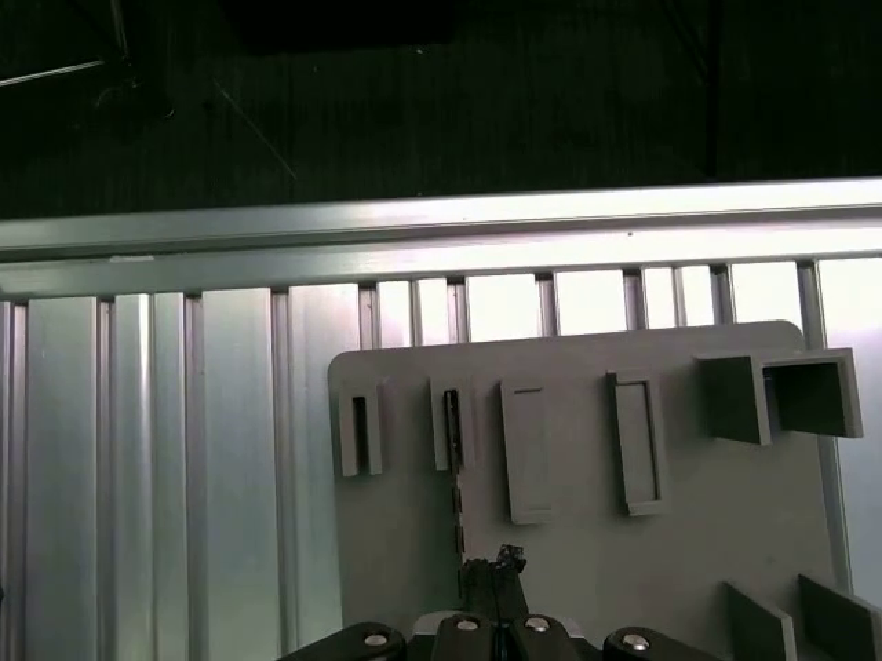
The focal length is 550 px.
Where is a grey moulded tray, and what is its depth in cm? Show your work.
Pixel: (644, 460)
Endpoints: (338, 520), (820, 490)
Apparent span = √((820 - 338)² + (520 - 490)²) = 483 px
Real span ≈ 20.7 cm
Distance from the camera = focal length · real span / apparent span = 550 · 20.7 / 483 = 23.6 cm
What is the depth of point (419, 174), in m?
1.056
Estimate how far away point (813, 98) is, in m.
1.067
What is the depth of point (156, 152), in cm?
106.9
